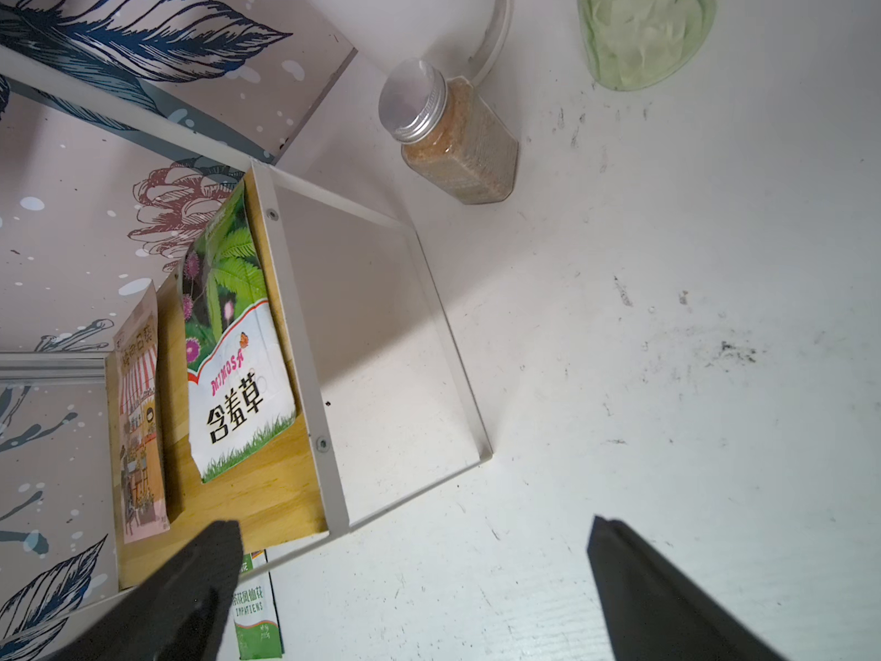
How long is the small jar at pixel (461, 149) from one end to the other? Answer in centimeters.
11.6 cm.

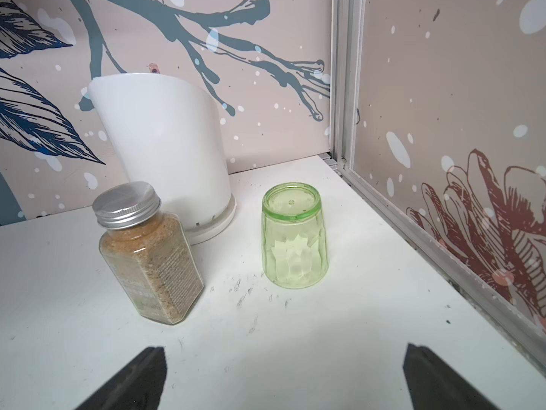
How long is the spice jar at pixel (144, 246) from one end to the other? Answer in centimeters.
11.8 cm.

